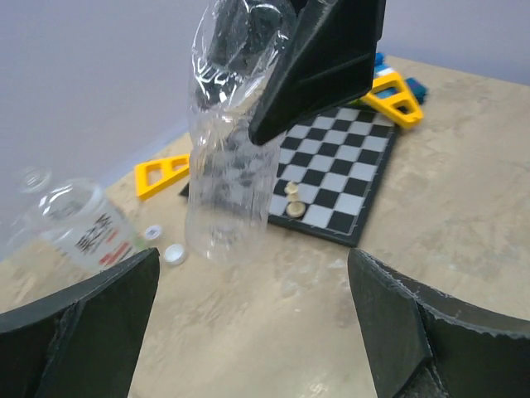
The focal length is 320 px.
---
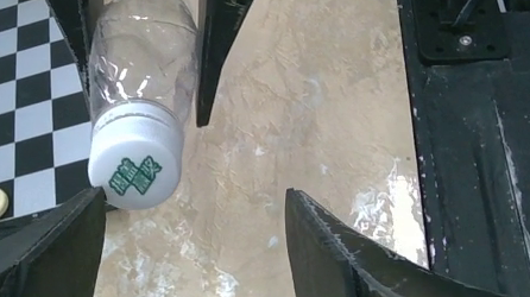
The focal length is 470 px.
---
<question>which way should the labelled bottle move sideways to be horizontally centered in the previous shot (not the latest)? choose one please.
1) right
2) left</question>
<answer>1</answer>
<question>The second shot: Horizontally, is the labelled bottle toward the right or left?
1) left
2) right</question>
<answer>1</answer>
